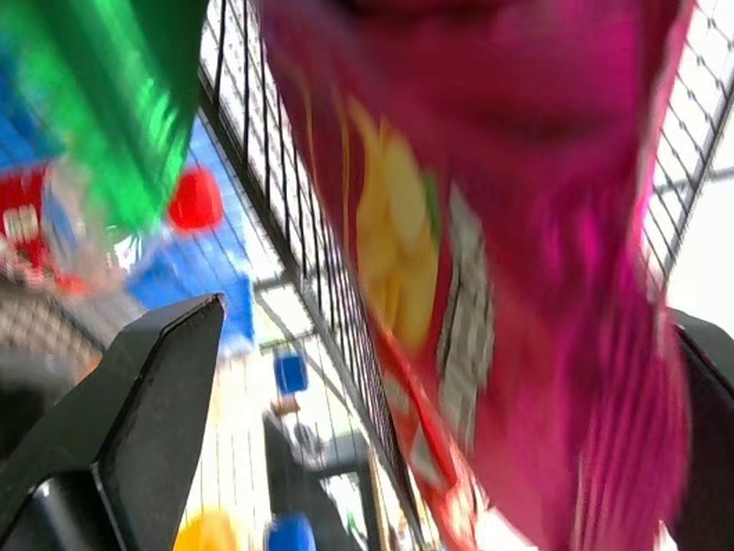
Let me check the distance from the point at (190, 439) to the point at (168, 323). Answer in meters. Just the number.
0.020
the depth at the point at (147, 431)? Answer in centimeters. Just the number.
6.9
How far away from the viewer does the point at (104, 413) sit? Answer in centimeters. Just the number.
6.4
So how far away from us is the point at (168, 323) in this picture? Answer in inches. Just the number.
3.3
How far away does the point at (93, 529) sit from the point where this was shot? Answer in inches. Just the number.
2.4
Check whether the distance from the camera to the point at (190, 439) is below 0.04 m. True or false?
False
